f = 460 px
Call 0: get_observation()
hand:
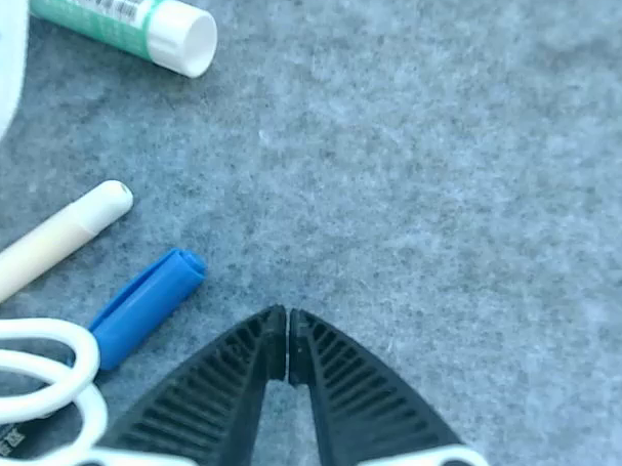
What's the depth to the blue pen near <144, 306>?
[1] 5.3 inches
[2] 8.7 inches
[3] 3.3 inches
[1]
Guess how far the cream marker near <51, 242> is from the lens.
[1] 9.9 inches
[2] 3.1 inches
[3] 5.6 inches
[3]
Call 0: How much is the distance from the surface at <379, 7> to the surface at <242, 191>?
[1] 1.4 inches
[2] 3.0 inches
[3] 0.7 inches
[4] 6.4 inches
[2]
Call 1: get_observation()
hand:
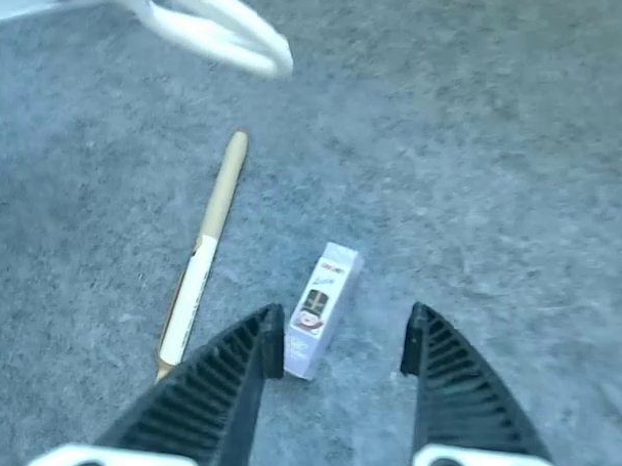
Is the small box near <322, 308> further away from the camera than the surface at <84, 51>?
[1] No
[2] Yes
[1]
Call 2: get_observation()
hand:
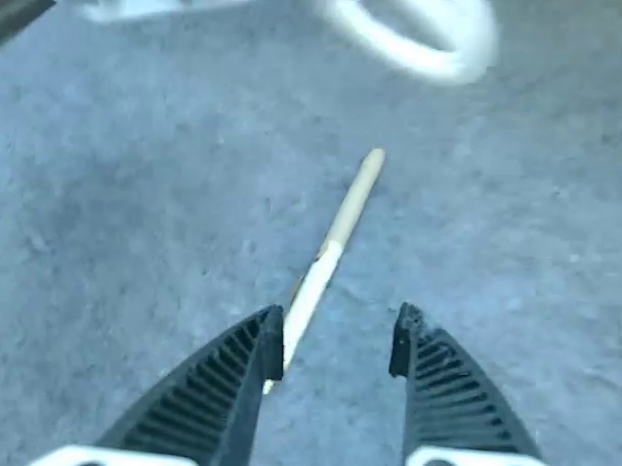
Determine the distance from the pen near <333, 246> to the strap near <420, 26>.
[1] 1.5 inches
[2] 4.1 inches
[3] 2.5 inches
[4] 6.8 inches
[4]
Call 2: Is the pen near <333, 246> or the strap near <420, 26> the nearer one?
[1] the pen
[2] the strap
[1]
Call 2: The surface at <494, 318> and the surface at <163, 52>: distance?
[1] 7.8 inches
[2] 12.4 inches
[2]
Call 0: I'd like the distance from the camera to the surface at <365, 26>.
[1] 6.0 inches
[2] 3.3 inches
[1]
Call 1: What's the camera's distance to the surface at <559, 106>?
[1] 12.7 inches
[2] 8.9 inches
[2]
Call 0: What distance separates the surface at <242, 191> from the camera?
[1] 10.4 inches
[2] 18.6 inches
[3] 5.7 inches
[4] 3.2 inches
[3]
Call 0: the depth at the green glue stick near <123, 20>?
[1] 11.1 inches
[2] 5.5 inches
[2]
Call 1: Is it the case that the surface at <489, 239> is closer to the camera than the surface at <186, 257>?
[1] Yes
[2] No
[1]
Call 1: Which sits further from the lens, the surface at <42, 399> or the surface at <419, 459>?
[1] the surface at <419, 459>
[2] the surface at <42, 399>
[2]
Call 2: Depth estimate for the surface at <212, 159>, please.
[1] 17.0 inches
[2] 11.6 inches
[2]
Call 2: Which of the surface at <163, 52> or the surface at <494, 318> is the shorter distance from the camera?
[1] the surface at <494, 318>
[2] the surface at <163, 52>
[1]
